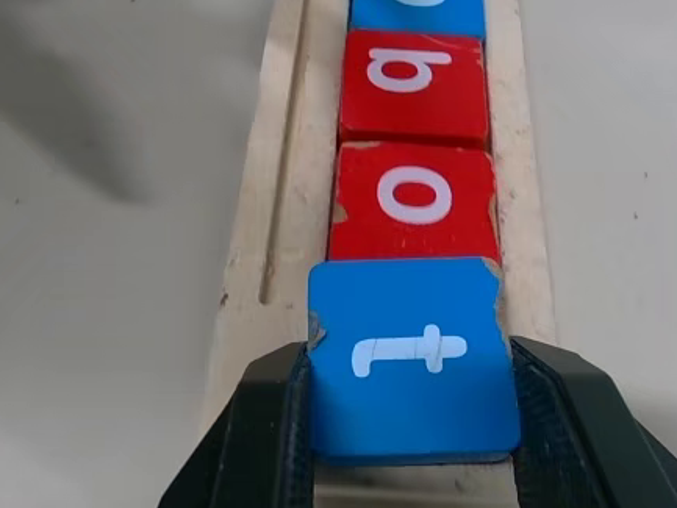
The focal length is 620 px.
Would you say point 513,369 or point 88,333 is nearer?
point 513,369

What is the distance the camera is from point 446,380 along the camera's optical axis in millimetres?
86

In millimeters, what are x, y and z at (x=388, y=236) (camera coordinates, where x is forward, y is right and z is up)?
(112, 9, 3)

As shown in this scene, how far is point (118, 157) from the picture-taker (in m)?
0.133

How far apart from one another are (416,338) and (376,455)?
18 millimetres

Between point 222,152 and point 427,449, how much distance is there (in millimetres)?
80

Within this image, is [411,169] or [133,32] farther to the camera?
[133,32]

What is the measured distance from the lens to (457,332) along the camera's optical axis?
0.090 m

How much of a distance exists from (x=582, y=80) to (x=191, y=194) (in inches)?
3.72

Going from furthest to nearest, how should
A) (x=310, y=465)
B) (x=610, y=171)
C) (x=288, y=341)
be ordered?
(x=610, y=171) > (x=288, y=341) > (x=310, y=465)

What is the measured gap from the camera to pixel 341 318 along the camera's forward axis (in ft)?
0.306

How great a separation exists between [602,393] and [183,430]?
0.214 feet

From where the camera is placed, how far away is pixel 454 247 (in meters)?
0.110

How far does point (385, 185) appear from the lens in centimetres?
11.8

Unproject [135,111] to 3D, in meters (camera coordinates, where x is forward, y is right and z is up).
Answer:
(0.141, -0.045, 0.032)

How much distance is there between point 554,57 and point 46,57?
12.2cm

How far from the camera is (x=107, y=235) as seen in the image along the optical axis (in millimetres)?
122

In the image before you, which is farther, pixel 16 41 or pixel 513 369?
pixel 16 41

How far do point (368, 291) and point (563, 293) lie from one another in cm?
4.3

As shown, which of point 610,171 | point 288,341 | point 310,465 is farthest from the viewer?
point 610,171

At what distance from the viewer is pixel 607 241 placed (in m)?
0.122

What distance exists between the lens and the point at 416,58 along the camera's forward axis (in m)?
0.137

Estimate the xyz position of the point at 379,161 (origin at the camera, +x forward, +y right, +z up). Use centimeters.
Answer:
(12.2, 0.8, 1.8)
